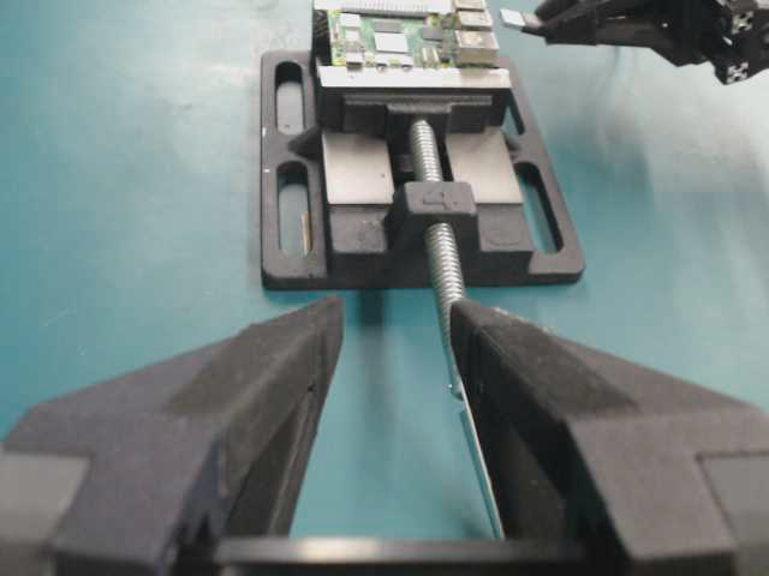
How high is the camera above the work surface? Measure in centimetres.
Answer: The lens's height over the work surface is 30.2 cm.
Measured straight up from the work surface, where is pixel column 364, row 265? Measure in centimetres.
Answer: Relative to the work surface, the height of pixel column 364, row 265 is 2.1 cm.
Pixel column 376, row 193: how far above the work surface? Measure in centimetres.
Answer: Measured up from the work surface, pixel column 376, row 193 is at 3.2 cm.
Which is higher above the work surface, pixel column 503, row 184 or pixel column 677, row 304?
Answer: The one that's higher is pixel column 503, row 184.
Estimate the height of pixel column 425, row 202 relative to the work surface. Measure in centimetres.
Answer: Pixel column 425, row 202 is 5.9 cm above the work surface.
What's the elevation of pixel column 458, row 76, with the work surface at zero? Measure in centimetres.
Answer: Measured up from the work surface, pixel column 458, row 76 is at 6.0 cm.
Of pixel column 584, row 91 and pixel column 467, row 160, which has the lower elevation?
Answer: The one that's lower is pixel column 584, row 91.
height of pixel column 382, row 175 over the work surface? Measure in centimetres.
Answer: Relative to the work surface, the height of pixel column 382, row 175 is 3.1 cm.
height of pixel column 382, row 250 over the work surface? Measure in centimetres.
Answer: Measured up from the work surface, pixel column 382, row 250 is at 3.0 cm.
